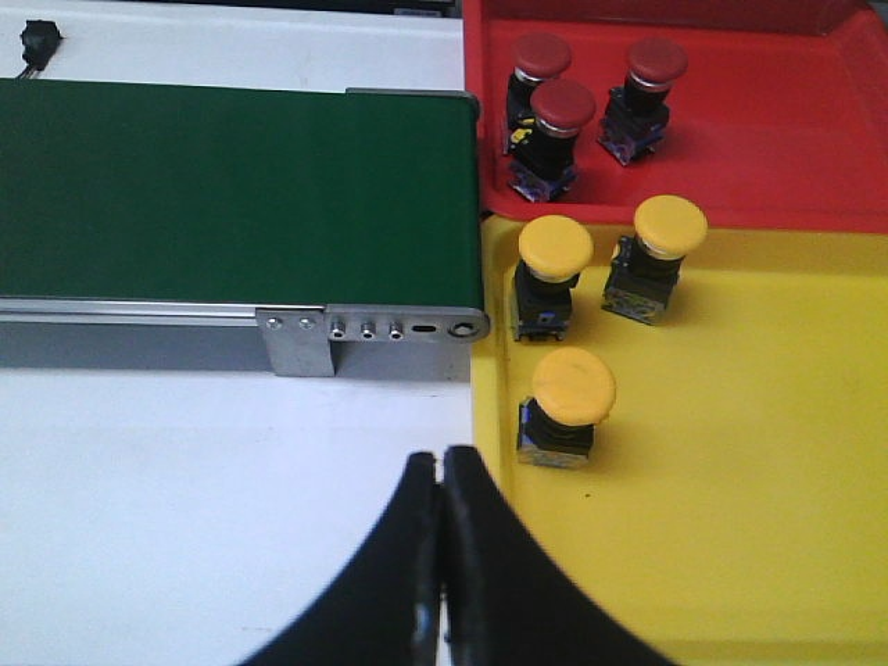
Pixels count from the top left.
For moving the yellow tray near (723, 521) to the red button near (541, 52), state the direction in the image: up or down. Up.
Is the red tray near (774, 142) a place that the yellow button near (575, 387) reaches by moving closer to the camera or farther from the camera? Farther.
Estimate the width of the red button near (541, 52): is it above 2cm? Yes.
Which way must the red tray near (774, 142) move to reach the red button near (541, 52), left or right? Left.
